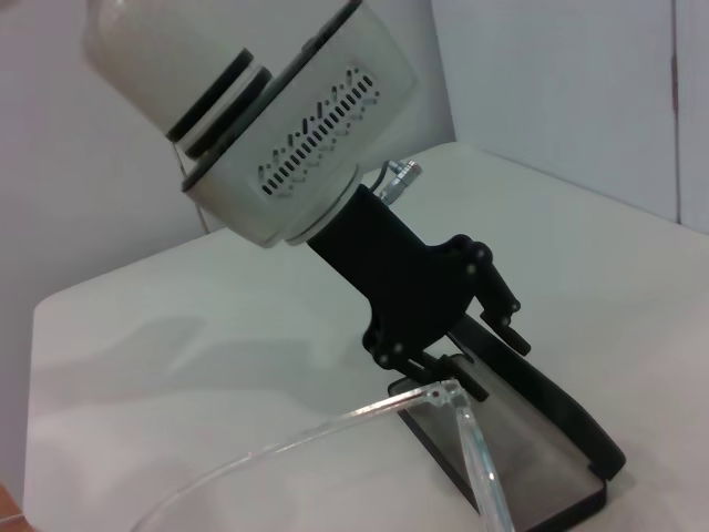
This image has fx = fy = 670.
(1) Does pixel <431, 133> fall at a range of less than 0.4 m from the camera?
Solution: No
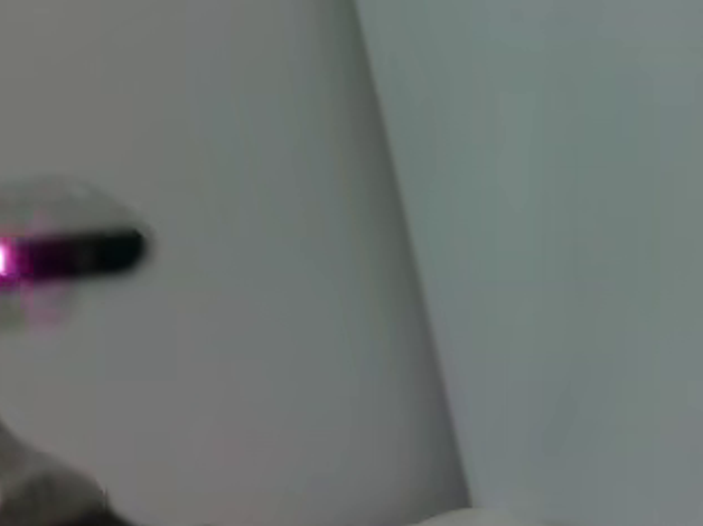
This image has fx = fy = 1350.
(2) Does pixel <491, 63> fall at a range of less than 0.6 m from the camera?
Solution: No
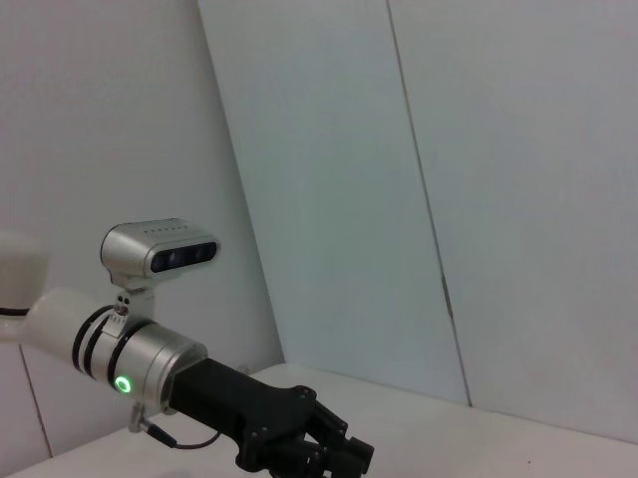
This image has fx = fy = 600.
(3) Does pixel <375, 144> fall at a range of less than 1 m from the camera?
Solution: Yes
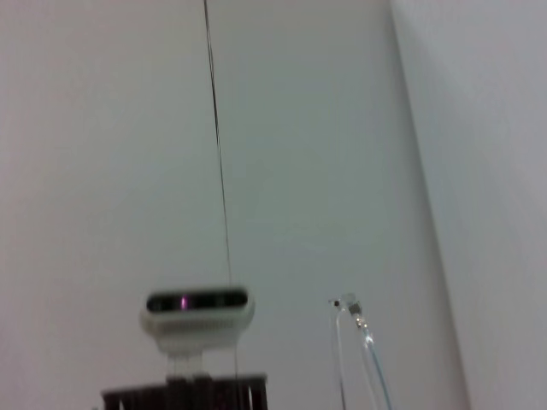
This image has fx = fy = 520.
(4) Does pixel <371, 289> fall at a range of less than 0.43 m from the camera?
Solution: No
